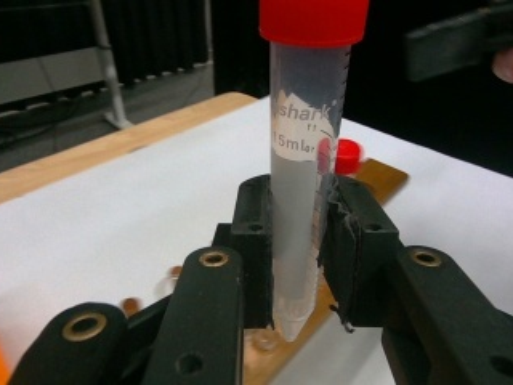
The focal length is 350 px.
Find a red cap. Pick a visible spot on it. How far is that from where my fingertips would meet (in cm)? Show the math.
Where the fingertips would meet: pixel (298, 213), depth ≈ 11.2 cm
Red cap: pixel (310, 23), depth ≈ 5.9 cm
Ahead = object depth - fingertip depth = 5.9 - 11.2 = -5.3 cm
Right of the fingertips ≈ -0.3 cm
Down from the fingertips ≈ -3.6 cm
Distance = √(ahead² + right² + down²) = √((-5.3)² + (-0.3)² + (-3.6)²) = 6.4 cm
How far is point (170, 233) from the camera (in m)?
0.32
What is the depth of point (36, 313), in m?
0.25
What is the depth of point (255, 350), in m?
0.21
